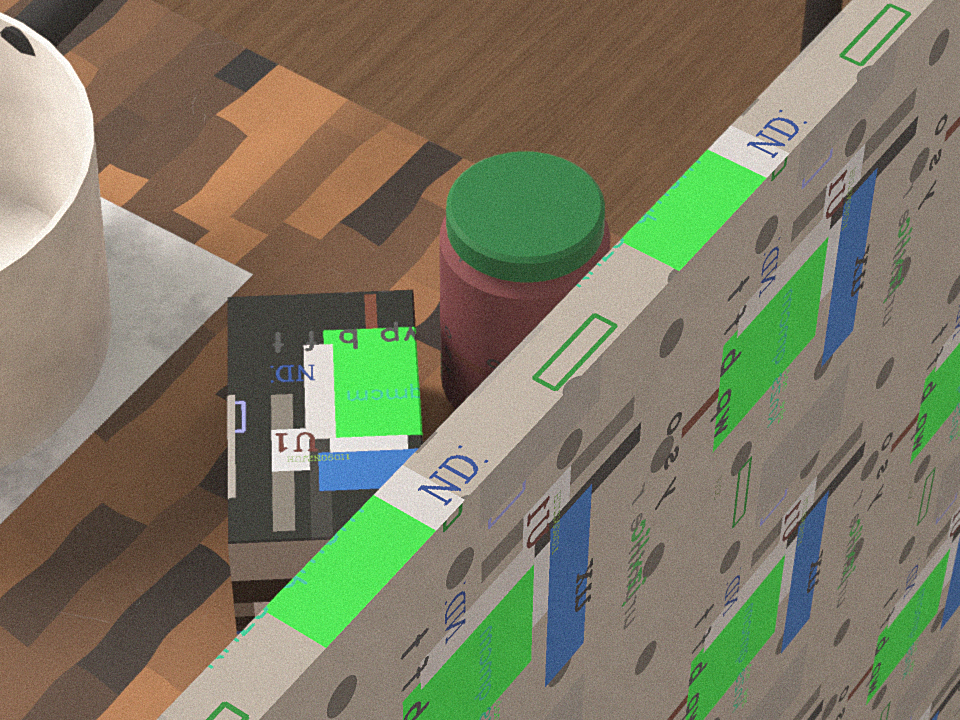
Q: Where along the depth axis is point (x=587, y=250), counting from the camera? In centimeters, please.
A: 115.6 cm from the camera.
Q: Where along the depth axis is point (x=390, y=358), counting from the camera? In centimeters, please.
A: 117.6 cm from the camera.
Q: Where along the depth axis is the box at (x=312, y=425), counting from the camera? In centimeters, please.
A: 115.1 cm from the camera.
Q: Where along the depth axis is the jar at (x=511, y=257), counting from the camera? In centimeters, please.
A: 114.5 cm from the camera.
